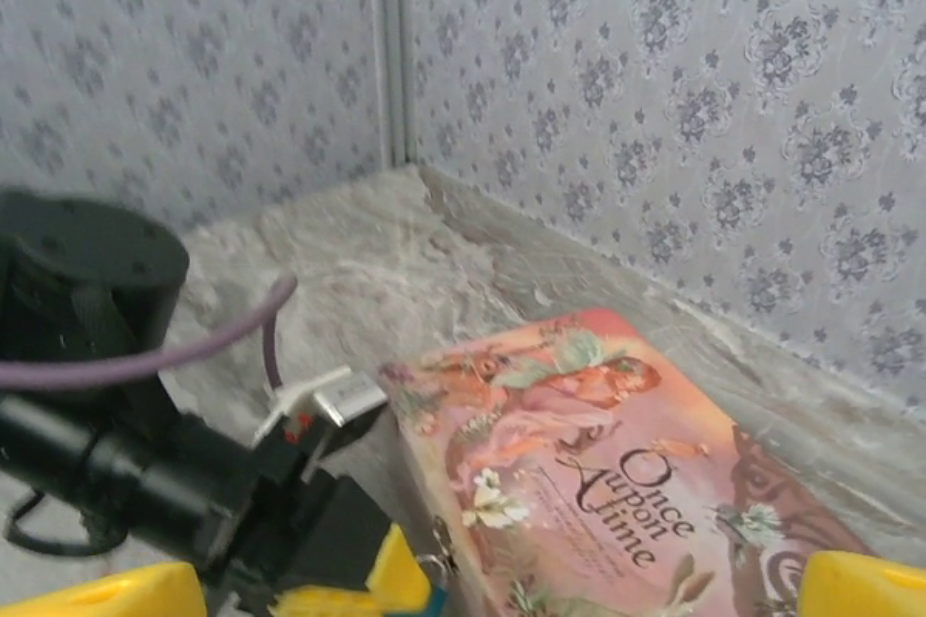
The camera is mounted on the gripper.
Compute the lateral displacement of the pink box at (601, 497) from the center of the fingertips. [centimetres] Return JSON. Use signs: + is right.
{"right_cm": 5.2}

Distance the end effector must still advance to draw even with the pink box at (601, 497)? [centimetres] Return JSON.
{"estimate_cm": 17.3}

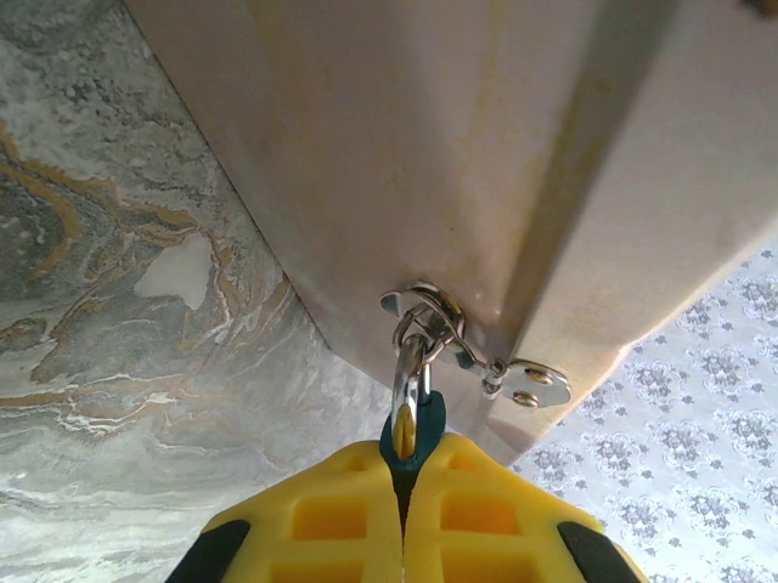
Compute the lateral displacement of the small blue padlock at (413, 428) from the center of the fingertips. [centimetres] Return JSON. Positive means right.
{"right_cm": 0.3}

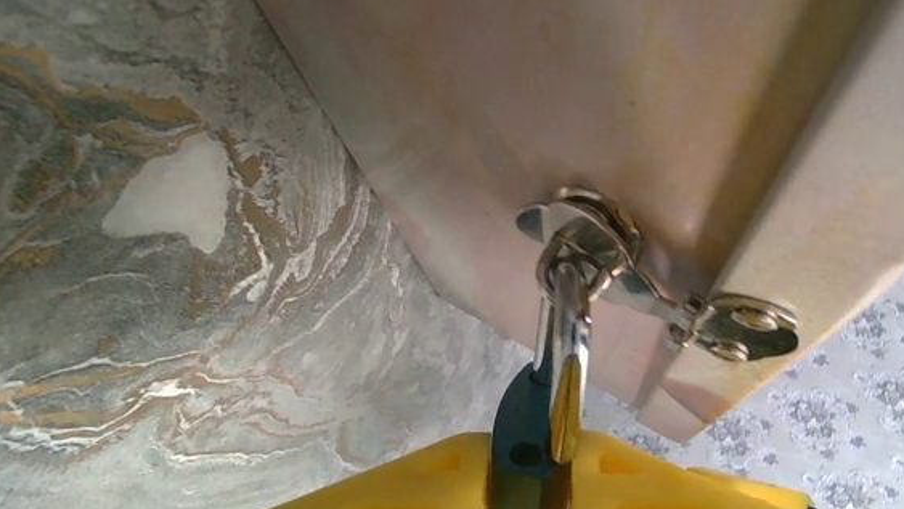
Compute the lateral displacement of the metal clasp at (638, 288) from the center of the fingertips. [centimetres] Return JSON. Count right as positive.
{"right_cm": 1.5}

